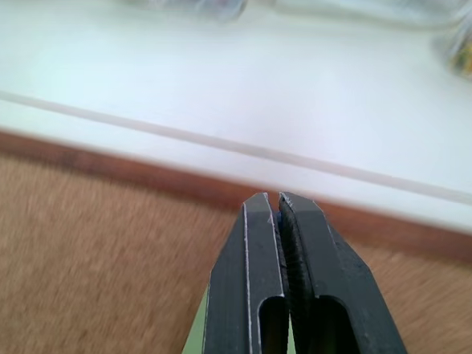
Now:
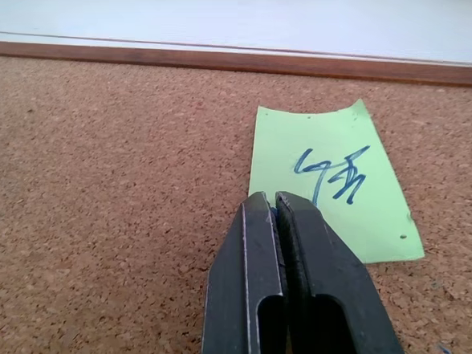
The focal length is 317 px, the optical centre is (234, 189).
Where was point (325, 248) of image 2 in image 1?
on the gripper
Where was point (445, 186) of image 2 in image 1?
out of view
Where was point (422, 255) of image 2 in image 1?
out of view
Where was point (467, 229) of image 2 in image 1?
out of view
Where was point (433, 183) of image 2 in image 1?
out of view
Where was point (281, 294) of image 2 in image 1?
on the gripper
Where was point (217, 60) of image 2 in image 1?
[158, 177]
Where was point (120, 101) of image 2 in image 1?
[38, 233]
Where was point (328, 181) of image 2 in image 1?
out of view
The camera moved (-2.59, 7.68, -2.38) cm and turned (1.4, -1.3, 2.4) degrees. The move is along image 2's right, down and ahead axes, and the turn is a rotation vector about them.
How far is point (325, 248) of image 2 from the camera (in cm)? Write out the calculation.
In image 1: it moves with the camera, so can't triangulate
Estimated depth: about 6.9 cm
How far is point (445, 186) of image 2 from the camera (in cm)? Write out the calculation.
In image 1: out of view, so can't triangulate
Estimated depth: about 11.5 cm
